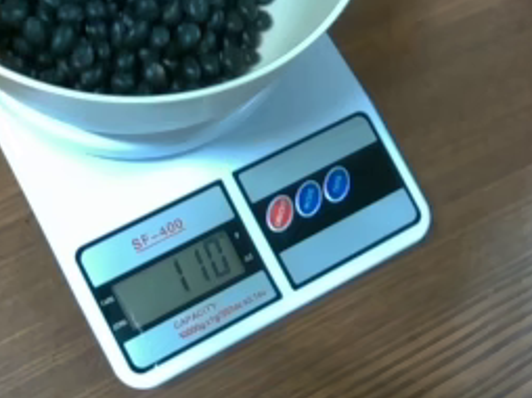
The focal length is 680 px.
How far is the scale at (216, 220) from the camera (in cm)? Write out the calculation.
Physical span: about 15.0 cm
Opposite edges: (45, 232), (354, 77)
Span in pixels = sqrt((354 - 45)^2 + (232 - 77)^2) = 346 px
Depth = focal length * physical span / span in pixels = 680 * 15.0 / 346 = 29.5 cm
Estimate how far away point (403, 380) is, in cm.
29.3
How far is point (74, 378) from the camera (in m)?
0.277
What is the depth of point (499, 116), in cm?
33.5
